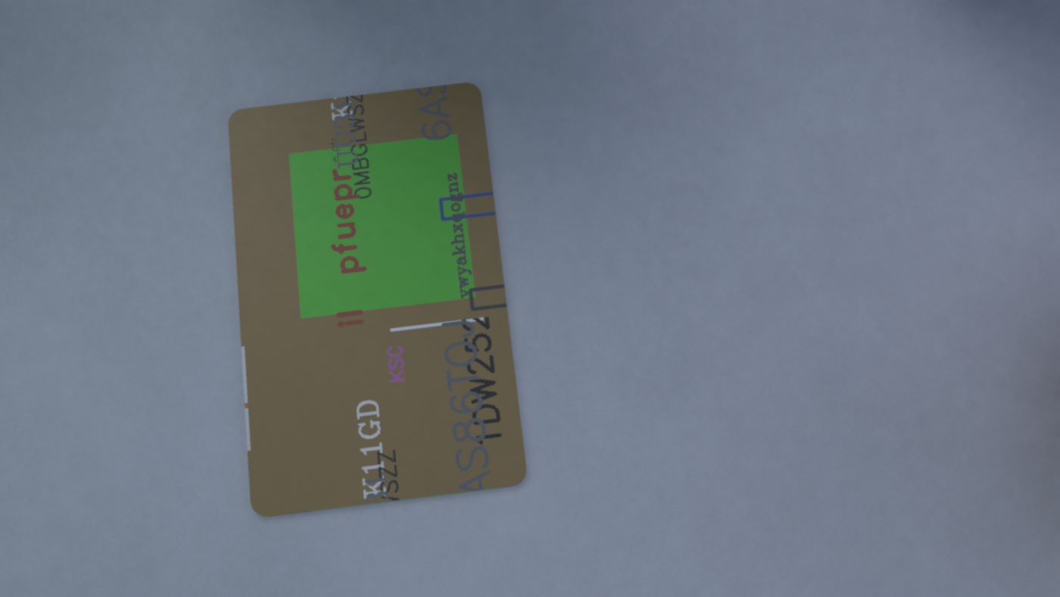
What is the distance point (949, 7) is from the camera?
25.0 cm

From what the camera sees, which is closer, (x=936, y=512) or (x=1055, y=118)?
(x=936, y=512)

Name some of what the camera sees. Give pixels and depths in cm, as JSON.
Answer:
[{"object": "card", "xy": [372, 301], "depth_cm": 23.4}]

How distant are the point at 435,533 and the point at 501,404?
28 mm

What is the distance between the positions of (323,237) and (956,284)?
13.0cm

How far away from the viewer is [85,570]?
8.72 inches

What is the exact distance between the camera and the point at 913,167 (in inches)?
9.48

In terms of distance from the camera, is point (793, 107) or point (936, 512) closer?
point (936, 512)

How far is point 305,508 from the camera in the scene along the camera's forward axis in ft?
0.732

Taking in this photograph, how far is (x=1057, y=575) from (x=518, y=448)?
0.105 meters

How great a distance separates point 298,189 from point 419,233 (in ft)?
0.089

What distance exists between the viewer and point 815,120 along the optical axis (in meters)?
0.244

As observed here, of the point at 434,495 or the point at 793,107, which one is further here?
the point at 793,107

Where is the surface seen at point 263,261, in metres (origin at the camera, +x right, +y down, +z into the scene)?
(-0.055, -0.008, 0.236)

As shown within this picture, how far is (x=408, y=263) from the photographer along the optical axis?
0.236 metres

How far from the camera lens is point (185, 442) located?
228mm

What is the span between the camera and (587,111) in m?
0.245

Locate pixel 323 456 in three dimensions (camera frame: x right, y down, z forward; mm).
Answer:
(-40, 31, 226)
